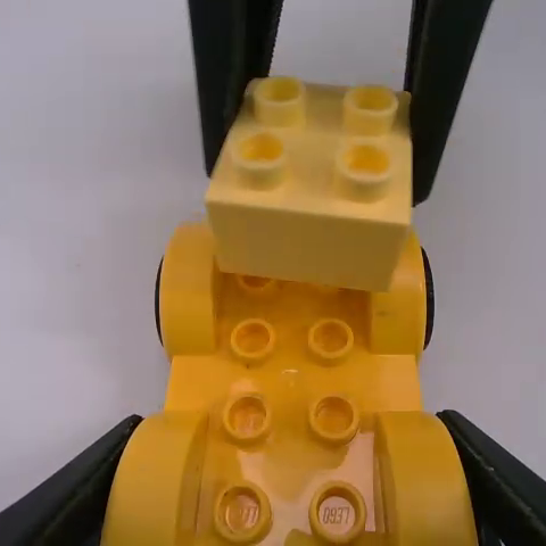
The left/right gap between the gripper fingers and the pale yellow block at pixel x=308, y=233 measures 0.2 cm to the right.
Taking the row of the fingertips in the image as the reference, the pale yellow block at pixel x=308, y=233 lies above it.
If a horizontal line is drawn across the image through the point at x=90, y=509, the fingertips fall above it.
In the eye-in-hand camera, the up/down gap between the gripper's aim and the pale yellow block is 4.7 cm up.
